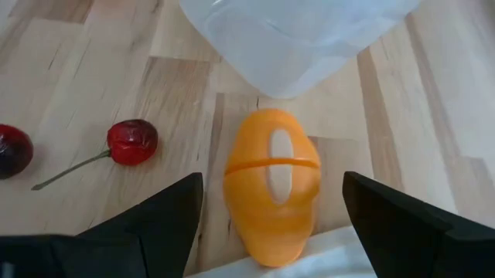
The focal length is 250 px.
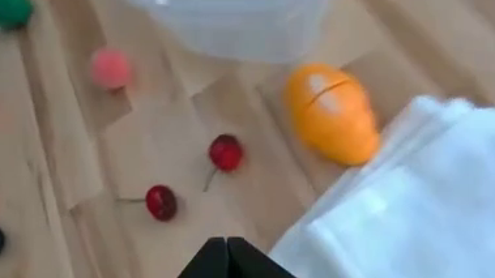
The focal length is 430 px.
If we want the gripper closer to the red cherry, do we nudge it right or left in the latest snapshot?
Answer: left
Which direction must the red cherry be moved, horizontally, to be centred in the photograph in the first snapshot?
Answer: right
